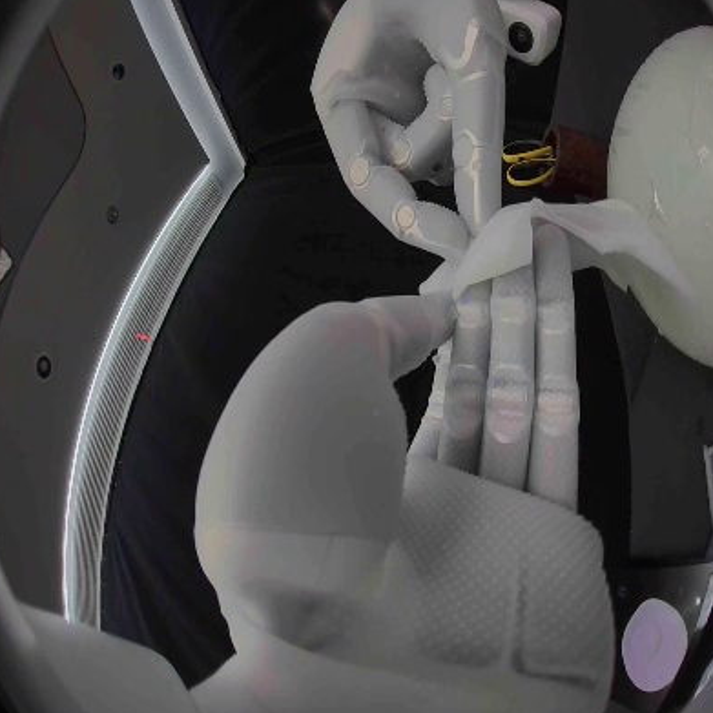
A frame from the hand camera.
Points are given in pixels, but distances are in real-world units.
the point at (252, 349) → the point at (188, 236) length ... 33 inches.
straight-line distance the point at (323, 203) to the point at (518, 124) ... 35 inches.
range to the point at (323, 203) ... 38 inches.
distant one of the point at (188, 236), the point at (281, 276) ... The point at (188, 236).
